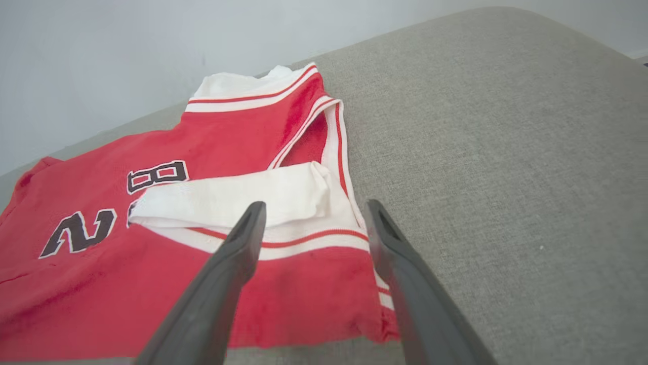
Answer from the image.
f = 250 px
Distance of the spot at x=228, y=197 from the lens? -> 16.5 cm
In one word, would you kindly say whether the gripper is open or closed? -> Open
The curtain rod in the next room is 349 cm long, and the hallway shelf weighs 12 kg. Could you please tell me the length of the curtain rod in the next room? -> The curtain rod in the next room is 349 cm long.
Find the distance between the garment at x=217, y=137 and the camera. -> 23.1 cm
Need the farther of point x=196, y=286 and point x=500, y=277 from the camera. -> Point x=500, y=277
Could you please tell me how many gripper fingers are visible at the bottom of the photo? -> There are two gripper fingers visible.
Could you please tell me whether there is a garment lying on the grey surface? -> Yes, there is.
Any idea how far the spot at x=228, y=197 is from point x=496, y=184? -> 16.9 cm
